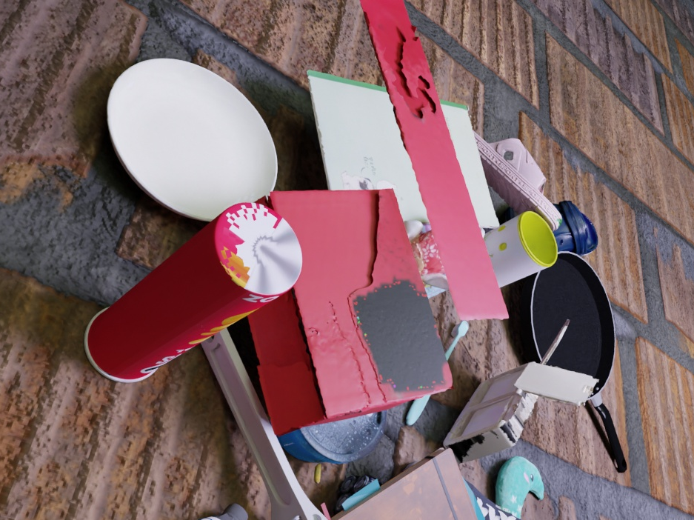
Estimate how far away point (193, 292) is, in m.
0.483
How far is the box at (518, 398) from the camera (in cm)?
79.1
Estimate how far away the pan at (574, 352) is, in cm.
104.0
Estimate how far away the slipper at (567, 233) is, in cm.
111.2
